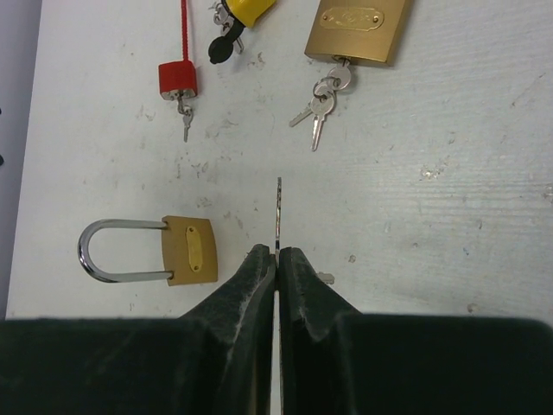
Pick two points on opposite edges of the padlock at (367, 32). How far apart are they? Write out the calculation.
Actual span ≈ 6.6 cm
Opposite edges: (310, 32), (403, 32)
Span in the image = 403 − 310 = 93 px
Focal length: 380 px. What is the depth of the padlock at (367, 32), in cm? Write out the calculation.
Distance from the camera = focal length × actual span / span in the image = 380 × 6.6 / 93 = 27.0 cm
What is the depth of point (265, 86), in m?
0.31
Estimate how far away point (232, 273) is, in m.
0.32
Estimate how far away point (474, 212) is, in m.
0.21
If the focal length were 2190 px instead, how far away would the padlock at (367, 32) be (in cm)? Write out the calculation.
Distance from the camera = focal length × actual span / span in the image = 2190 × 6.6 / 93 = 155.4 cm
